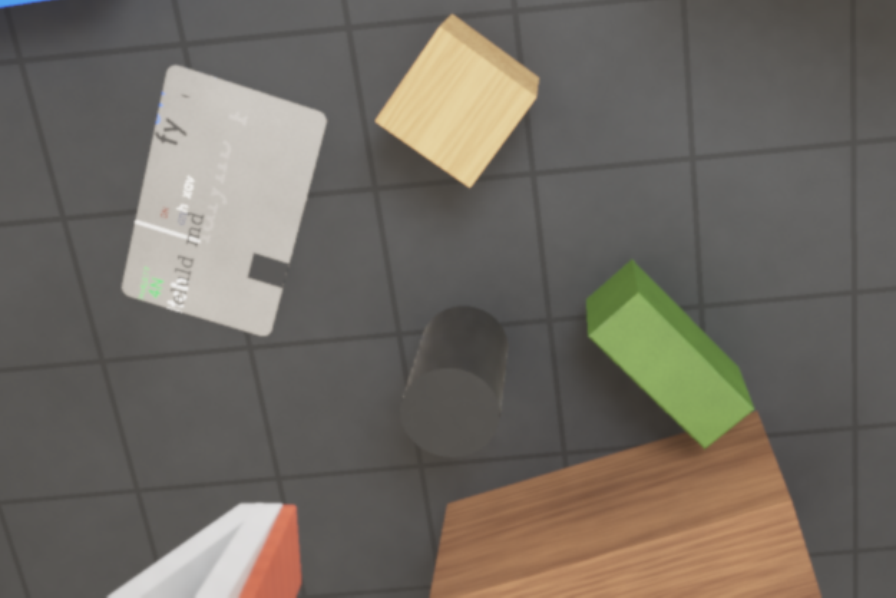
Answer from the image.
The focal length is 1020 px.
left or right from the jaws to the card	Left
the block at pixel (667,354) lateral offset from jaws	Right by 1 inch
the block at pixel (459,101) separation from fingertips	8 inches
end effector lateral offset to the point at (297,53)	Left by 4 inches
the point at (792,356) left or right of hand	Right
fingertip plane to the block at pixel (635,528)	8 inches
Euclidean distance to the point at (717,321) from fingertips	10 inches
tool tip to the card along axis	10 inches
